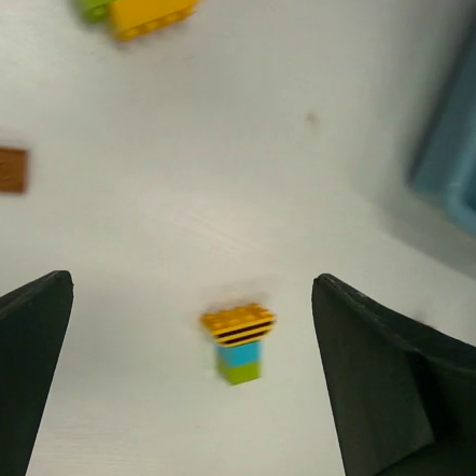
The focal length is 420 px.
[request] If the wrist camera were remounted upside down, on which side of the green brick at pixel (243, 373) would the gripper show up in its photos, right or left?
[reply] right
[request] Numbering them 1 and 2 from the right in this photo, which gets number 1, the yellow brick at pixel (162, 5) or the green brick at pixel (243, 373)?
[reply] the green brick
